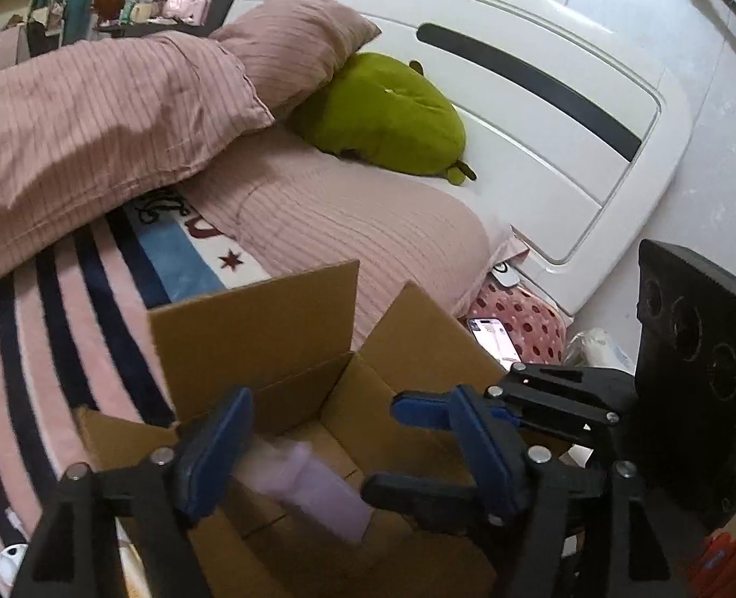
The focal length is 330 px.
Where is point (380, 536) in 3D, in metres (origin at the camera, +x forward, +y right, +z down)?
(0.234, 0.014, 0.207)

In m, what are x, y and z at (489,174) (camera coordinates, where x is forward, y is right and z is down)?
(0.603, 0.248, -0.252)

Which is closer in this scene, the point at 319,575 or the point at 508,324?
the point at 319,575

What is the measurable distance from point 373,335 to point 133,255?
1.143 feet

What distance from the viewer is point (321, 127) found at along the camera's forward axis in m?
0.535

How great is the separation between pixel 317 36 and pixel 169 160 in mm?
300

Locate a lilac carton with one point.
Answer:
(312, 485)

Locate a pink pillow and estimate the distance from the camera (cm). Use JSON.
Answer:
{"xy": [352, 228], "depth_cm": 39.8}

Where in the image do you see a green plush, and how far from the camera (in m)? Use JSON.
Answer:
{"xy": [384, 110], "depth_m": 0.495}

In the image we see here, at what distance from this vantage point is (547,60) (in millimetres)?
451

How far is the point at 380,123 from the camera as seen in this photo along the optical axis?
1.644ft

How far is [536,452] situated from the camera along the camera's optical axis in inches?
3.06

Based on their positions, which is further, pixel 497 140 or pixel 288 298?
pixel 497 140

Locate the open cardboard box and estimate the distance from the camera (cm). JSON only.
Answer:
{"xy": [267, 314], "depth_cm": 17.0}

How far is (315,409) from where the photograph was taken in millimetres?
277

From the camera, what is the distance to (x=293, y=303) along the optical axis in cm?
18.2

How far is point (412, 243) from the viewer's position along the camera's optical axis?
15.75 inches

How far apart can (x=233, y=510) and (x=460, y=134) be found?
64.6 centimetres

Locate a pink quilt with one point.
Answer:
(84, 116)

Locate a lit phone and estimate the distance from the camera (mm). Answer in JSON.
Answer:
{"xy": [492, 338], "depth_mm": 462}

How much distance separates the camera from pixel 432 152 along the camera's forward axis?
0.530 m

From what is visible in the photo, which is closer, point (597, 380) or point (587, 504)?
point (587, 504)

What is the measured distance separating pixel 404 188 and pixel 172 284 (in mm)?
373
